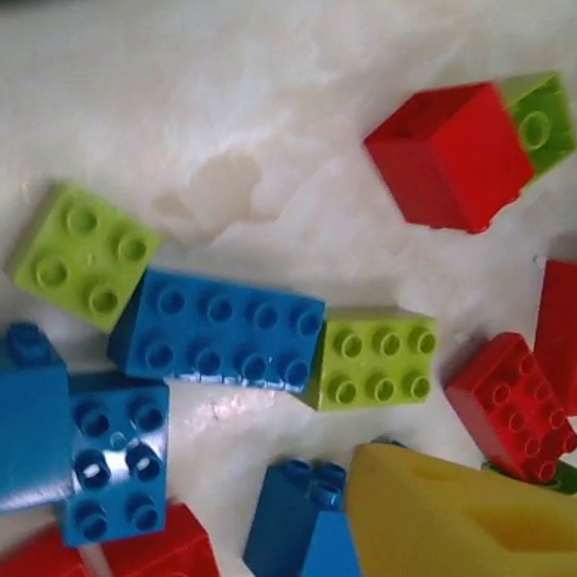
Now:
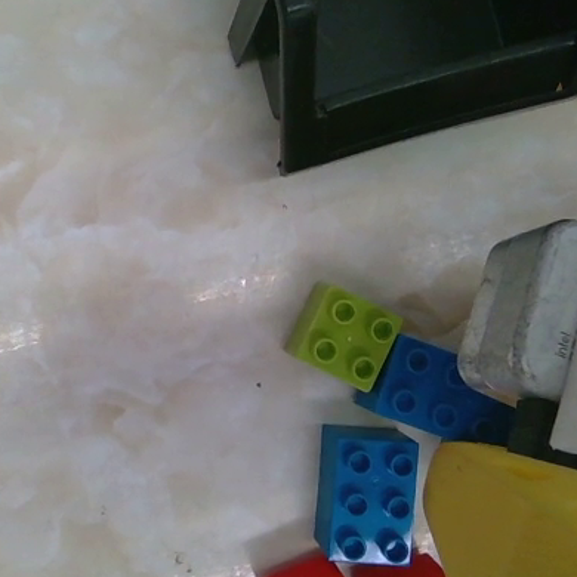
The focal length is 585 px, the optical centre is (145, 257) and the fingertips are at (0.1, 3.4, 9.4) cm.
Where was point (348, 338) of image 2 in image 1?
[86, 257]
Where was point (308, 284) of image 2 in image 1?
[35, 186]
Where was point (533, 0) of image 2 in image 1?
out of view
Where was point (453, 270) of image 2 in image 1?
[217, 162]
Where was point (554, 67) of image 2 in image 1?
out of view
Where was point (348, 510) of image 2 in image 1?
[85, 485]
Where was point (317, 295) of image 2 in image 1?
[49, 201]
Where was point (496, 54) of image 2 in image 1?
out of view
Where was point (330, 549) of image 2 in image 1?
[66, 532]
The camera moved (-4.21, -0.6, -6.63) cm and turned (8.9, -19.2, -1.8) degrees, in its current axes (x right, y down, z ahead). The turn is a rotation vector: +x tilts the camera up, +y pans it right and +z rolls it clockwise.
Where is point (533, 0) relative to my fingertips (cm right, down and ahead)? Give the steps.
In image 1: out of view, so can't triangulate
Estimated depth ~ 21.6 cm
Right of the camera ~ 14.6 cm
Down from the camera ~ -9.7 cm
Offset = (right, down, depth) - fingertips = (14.6, -9.7, 21.6) - (0.1, 3.4, 9.4) = (14.5, -13.1, 12.2) cm
Would the fingertips close on that exact spot? no
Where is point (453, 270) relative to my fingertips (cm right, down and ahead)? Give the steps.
In image 1: (217, 162)
Lens distortion: small, but the shift is too small to rely on once the turn is undone
Estimated depth ~ 24.0 cm
Right of the camera ~ 12.8 cm
Down from the camera ~ 0.5 cm
Offset = (right, down, depth) - fingertips = (12.8, 0.5, 24.0) - (0.1, 3.4, 9.4) = (12.7, -2.9, 14.6) cm
Would the fingertips close on that exact spot? no
